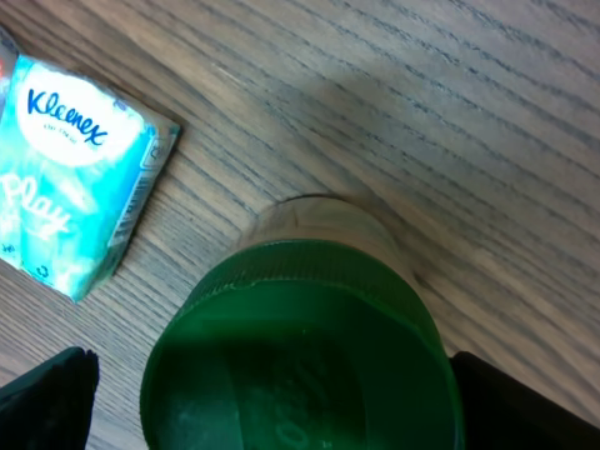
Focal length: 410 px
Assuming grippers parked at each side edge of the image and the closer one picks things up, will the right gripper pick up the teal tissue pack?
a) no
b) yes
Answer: a)
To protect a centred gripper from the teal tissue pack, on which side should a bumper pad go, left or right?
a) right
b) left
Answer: b)
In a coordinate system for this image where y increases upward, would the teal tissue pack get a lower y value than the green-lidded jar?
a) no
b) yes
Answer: a)
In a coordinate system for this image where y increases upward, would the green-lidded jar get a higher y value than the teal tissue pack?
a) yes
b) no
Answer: b)
